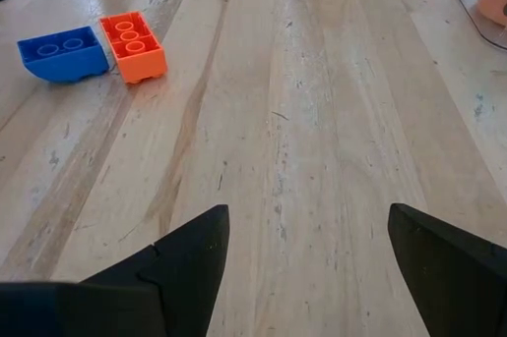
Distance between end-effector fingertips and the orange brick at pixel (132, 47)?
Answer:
Approx. 194 mm.
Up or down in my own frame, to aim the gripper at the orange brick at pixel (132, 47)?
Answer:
Up.
